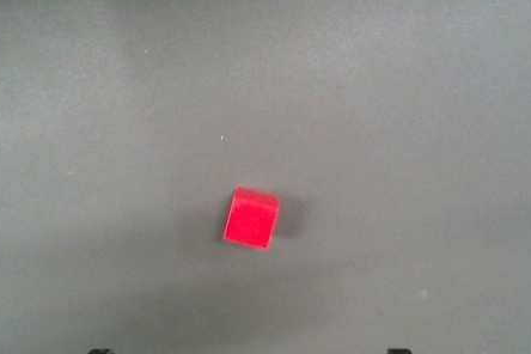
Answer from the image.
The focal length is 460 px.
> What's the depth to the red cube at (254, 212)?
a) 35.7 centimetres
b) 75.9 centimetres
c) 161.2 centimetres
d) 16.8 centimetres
a
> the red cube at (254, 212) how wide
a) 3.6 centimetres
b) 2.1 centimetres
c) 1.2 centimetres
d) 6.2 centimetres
a
